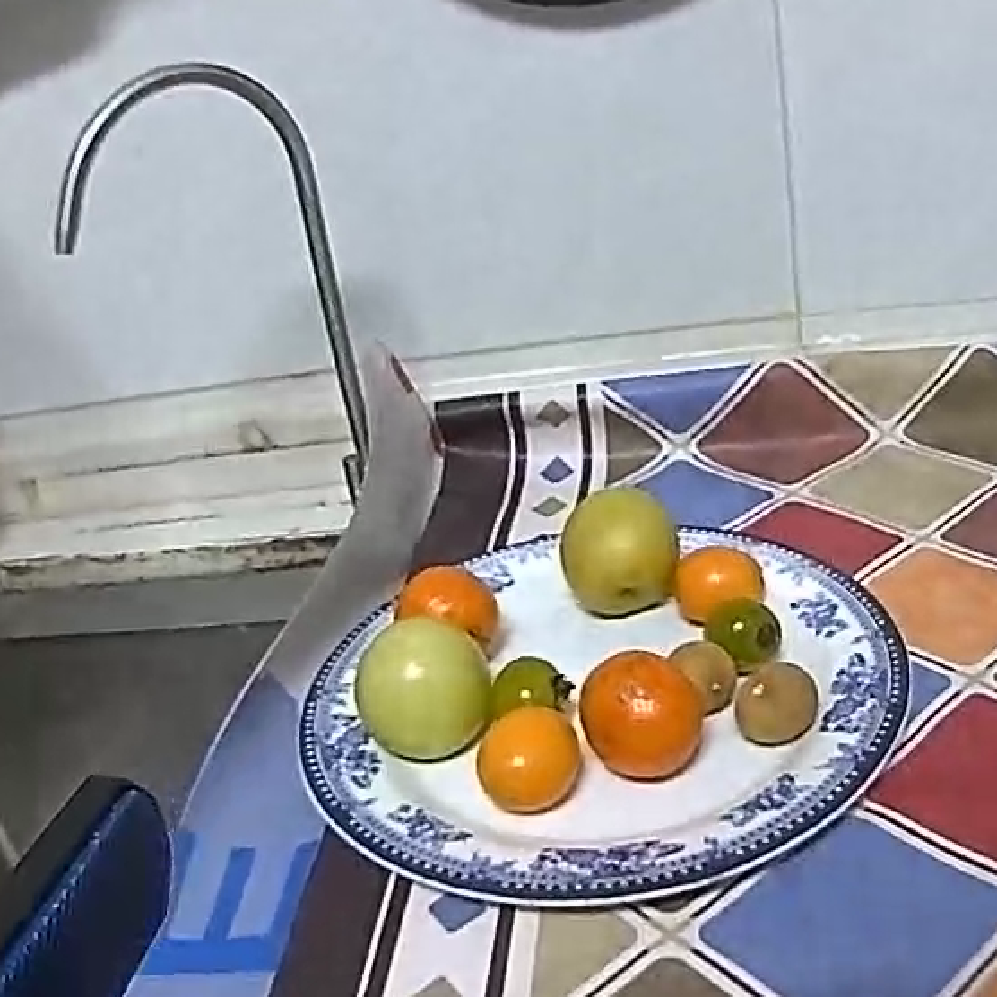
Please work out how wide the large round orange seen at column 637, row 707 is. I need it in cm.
~4 centimeters
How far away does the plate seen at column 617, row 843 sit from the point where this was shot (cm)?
~33 centimeters
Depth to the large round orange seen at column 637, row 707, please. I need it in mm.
~349 millimeters
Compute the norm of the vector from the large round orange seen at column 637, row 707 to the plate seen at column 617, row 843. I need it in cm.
~5 centimeters
